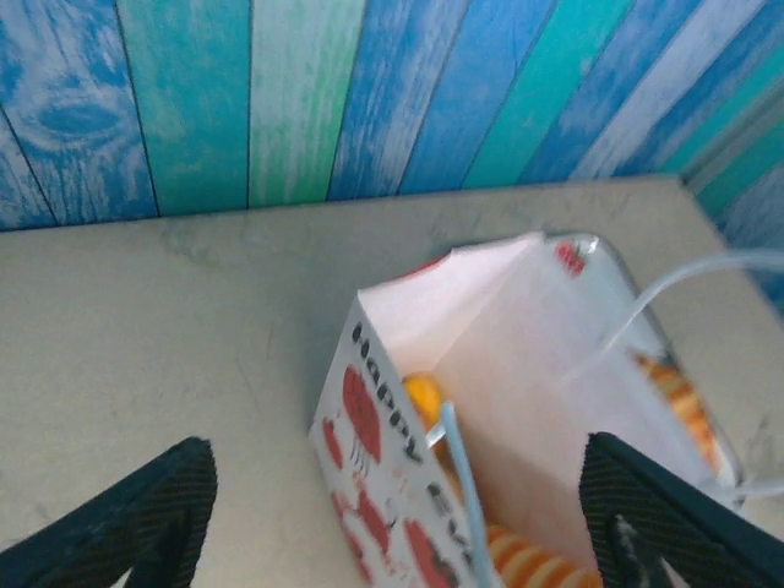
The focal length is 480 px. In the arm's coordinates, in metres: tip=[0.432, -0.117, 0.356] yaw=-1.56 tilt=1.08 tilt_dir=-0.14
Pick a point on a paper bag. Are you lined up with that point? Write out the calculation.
Paper bag: pixel (494, 319)
Spot straight below the gripper: (280, 569)
Error right in the picture ≈ 0.106 m
Error up in the picture ≈ 0.133 m
Picture right, in the arm's axes = (cos(yaw), sin(yaw)) = (cos(-1.56), sin(-1.56)) = (0.011, -1.000)
Picture up, in the arm's axes = (-sin(yaw), cos(yaw)) = (1.000, 0.011)
Move = error right * picture right + error up * picture up = 0.106 * (0.011, -1.000) + 0.133 * (1.000, 0.011) = (0.134, -0.105) m
Goal = tip + move = (0.432, -0.117) + (0.134, -0.105) = (0.566, -0.222) m
Length of the move = sqrt(0.134^2 + (-0.105)^2) = 0.170 m
Lined up (within 0.02 m)? 0.170 >= 0.02, so no
